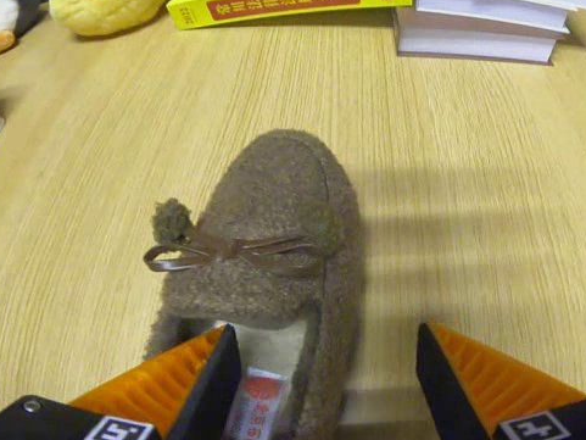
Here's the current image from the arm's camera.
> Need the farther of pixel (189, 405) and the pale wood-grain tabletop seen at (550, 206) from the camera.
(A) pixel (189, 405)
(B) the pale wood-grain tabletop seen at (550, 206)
(B)
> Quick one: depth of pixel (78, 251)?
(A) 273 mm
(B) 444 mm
(A)
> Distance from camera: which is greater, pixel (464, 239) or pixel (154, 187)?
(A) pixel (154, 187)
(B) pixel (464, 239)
(A)
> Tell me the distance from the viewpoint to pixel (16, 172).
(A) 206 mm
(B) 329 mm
(B)
